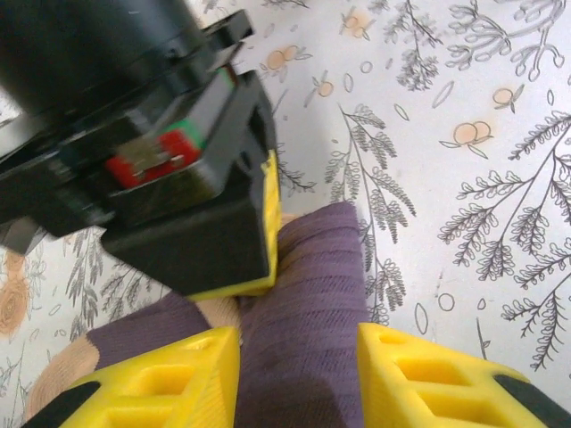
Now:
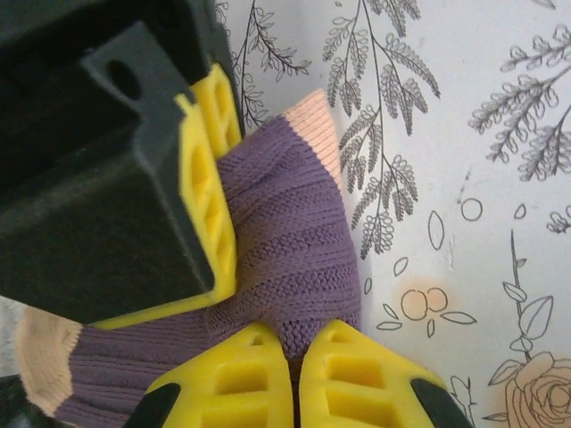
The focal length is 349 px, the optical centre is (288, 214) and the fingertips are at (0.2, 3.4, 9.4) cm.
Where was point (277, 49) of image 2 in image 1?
[289, 171]
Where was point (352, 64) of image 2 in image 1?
[348, 187]
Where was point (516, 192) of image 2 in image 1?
[476, 289]
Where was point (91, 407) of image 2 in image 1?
out of view
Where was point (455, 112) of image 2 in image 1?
[427, 227]
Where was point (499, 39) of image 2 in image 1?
[453, 176]
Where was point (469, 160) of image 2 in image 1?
[441, 263]
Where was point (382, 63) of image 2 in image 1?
[371, 188]
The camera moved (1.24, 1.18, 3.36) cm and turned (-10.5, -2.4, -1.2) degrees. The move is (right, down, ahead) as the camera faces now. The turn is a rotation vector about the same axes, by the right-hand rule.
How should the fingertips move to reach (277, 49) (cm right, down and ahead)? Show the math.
In image 1: (289, 171)
Lens distortion: small
Corrected for the turn = (289, 171) rotated by (10.5, 2.4, 1.2) degrees = (306, 104)
Shift in y = 104 - 49 = 55 px
Pixels from centre = 104 - 214 = -110 px
Depth = (focal length * move down - pixels from centre * move ahead) / shift = (349 * 1.18 - (-110) * 3.36) / 55 = (411.82 - (-369.6)) / 55 = 781.42 / 55 = 14.2 cm
Right of the camera = (x - centre x) * depth / focal length = (277 - 288) * 14.2 / 349 = -0.4 cm
Down from the camera = (y - centre y) * depth / focal length = (49 - 214) * 14.2 / 349 = -6.7 cm
Offset = (right, down, depth) - fingertips = (-0.4, -6.7, 14.2) - (0.2, 3.4, 9.4) = (-0.6, -10.1, 4.8) cm
If I closed now, would that point be between the fingertips? no
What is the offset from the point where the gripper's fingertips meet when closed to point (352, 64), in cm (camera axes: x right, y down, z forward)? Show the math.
In image 1: (348, 187)
Lens distortion: small
Corrected for the turn = (348, 187) rotated by (10.5, 2.4, 1.2) degrees = (367, 122)
Shift in y = 122 - 64 = 58 px
Pixels from centre = 122 - 214 = -92 px
Depth = (focal length * move down - pixels from centre * move ahead) / shift = (349 * 1.18 - (-92) * 3.36) / 58 = (411.82 - (-309.12)) / 58 = 720.94 / 58 = 12.4 cm
Right of the camera = (x - centre x) * depth / focal length = (352 - 288) * 12.4 / 349 = 2.3 cm
Down from the camera = (y - centre y) * depth / focal length = (64 - 214) * 12.4 / 349 = -5.3 cm
Offset = (right, down, depth) - fingertips = (2.3, -5.3, 12.4) - (0.2, 3.4, 9.4) = (2.1, -8.7, 3.0) cm
If I closed now, would that point be between the fingertips? no
